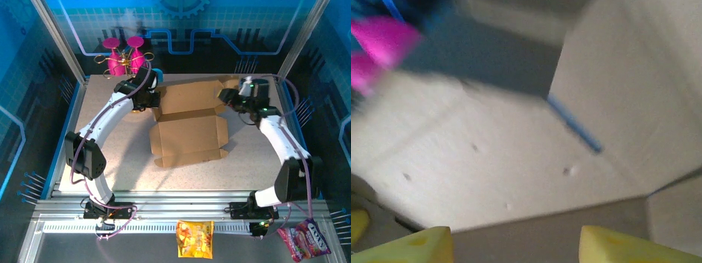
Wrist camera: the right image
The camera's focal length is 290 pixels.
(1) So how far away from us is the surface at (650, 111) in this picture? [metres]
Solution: About 0.143 metres from the camera.
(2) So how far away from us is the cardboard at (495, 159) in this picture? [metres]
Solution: About 0.196 metres from the camera.
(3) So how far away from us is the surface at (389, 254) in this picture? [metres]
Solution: About 0.070 metres from the camera.
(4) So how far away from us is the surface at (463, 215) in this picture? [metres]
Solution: About 0.269 metres from the camera.
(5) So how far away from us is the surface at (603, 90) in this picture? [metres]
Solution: About 0.139 metres from the camera.
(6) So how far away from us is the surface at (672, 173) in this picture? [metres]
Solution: About 0.168 metres from the camera.
